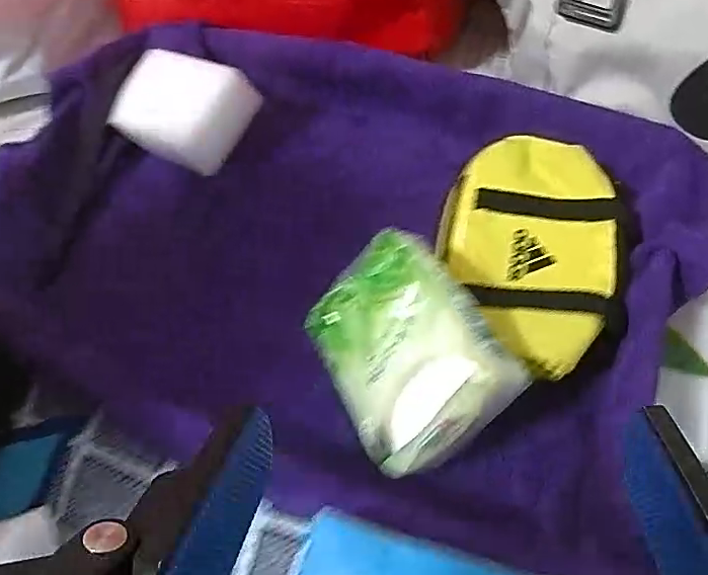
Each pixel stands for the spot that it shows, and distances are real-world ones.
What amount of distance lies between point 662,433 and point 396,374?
121 mm

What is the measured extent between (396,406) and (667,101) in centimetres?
18.5

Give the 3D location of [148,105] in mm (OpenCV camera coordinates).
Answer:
(-111, -93, 308)

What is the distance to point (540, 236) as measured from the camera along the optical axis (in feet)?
0.792

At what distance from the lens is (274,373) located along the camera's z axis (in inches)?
9.85

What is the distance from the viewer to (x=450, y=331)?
200 millimetres

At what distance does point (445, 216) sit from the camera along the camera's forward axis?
0.265 meters

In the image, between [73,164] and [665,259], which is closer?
[665,259]

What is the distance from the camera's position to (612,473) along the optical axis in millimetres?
184

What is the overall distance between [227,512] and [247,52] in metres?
0.302

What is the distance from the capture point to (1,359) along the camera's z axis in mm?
246

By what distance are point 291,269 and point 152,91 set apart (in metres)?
0.129

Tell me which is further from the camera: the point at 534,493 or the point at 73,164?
the point at 73,164

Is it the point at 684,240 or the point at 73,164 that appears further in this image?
the point at 73,164

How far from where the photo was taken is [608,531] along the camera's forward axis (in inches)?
6.85

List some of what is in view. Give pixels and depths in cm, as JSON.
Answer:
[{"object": "green tissue pack", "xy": [409, 362], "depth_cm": 20.6}, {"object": "purple towel", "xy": [192, 272], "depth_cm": 28.5}]

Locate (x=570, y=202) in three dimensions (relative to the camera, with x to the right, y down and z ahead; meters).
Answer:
(0.089, -0.035, 0.245)

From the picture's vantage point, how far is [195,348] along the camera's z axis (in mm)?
263
